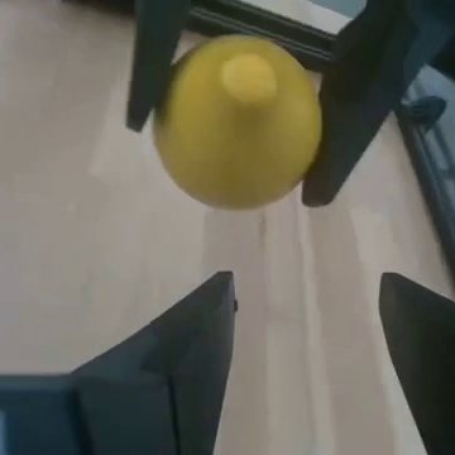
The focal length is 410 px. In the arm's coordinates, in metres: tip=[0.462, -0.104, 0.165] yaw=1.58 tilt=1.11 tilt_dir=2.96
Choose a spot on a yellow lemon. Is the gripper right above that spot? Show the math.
Yellow lemon: at (238, 115)
Spot straight below the gripper: (176, 442)
Gap right in the picture ≈ -0.031 m, ignoring height (the point only appears right of the landing spot because of the viewpoint)
Gap up in the picture ≈ 0.008 m
Picture right, in the arm's axes = (cos(yaw), sin(yaw)) = (cos(1.58), sin(1.58)) = (-0.009, 1.000)
Picture up, in the arm's axes = (-sin(yaw), cos(yaw)) = (-1.000, -0.009)
Move = gap right × picture right + gap up × picture up = -0.031 × (-0.009, 1.000) + 0.008 × (-1.000, -0.009) = (-0.008, -0.031) m
New position = tip + move = (0.462, -0.104) + (-0.008, -0.031) = (0.454, -0.135) m
Distance to move = √((-0.008)² + (-0.031)²) = 0.032 m
Lined up (within 0.02 m)? 0.032 ≥ 0.02, so no
